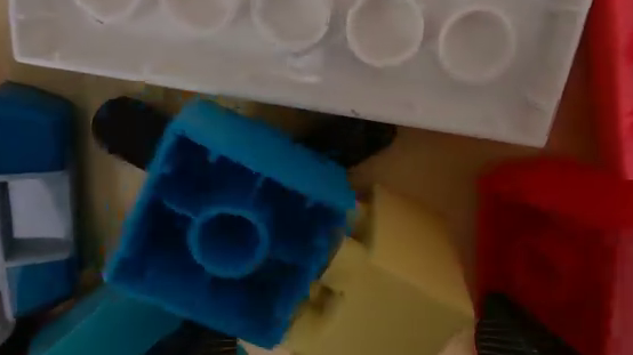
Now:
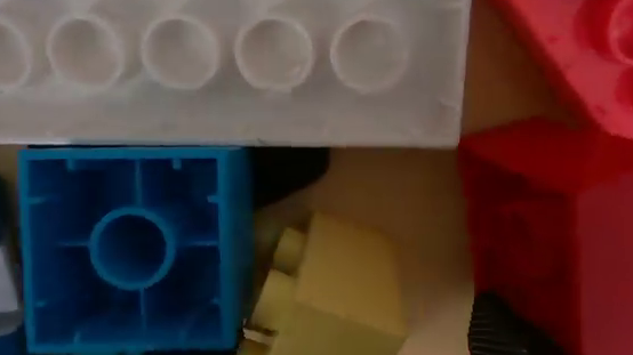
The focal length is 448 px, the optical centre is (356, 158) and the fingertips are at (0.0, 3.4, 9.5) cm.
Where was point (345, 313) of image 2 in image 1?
[416, 283]
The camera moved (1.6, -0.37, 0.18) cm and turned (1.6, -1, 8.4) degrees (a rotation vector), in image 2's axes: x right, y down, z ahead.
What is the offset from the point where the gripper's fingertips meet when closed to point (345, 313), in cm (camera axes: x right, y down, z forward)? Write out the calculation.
In image 1: (416, 283)
Lens distortion: small
With the camera's turn undone = (416, 283) rotated by (-1.6, 1, -8.4) degrees = (443, 286)
Parallax in x = 443 − 345 = 98 px
Pixels from centre = 443 − 356 = 87 px
Depth = (focal length × move right − pixels from centre × move ahead) ÷ parallax = (448 × 1.6 − 87 × 0.18) ÷ 98 = (716.8 − 15.66) ÷ 98 = 701.14 ÷ 98 = 7.2 cm
Right of the camera = (x − centre x) × depth ÷ focal length = (345 − 356) × 7.2 ÷ 448 = -0.2 cm
Down from the camera = (y − centre y) × depth ÷ focal length = (313 − 158) × 7.2 ÷ 448 = 2.5 cm
From the fingertips = (right, down, depth) − fingertips = (-0.2, 2.5, 7.2) − (0.0, 3.4, 9.5) = (-0.2, -0.9, -2.3) cm
If I closed now, would that point be between the fingertips? no
